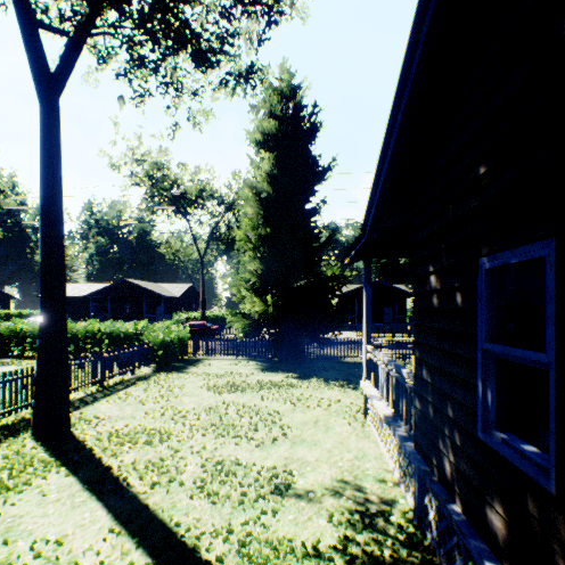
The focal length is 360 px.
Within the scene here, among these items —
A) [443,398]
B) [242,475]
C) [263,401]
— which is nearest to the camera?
[443,398]

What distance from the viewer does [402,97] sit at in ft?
13.6

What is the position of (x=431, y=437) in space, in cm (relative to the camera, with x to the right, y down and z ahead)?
(185, 196, 455)

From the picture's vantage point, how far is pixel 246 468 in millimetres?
6743

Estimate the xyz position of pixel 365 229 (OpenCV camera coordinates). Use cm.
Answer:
(144, -91, 661)

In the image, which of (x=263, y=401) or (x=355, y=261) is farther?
(x=263, y=401)

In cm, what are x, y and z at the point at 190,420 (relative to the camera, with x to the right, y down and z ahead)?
(-249, 375, 947)

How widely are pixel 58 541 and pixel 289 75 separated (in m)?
22.3

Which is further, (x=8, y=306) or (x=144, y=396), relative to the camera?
(x=8, y=306)

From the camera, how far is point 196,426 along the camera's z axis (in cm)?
912

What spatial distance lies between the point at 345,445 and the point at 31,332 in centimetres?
2131

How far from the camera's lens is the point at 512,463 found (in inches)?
109

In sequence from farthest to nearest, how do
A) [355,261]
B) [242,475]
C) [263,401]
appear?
1. [263,401]
2. [355,261]
3. [242,475]

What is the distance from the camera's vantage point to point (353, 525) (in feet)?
16.5

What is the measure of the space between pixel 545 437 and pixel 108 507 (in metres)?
6.38

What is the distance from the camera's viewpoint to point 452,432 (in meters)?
3.88

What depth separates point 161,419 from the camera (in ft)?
31.5

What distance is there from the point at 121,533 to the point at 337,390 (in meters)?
9.72

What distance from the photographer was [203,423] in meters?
9.40

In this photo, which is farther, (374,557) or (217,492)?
(217,492)

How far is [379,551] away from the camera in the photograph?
4.50 metres

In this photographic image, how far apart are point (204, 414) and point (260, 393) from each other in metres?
3.00

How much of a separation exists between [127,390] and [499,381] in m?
12.8
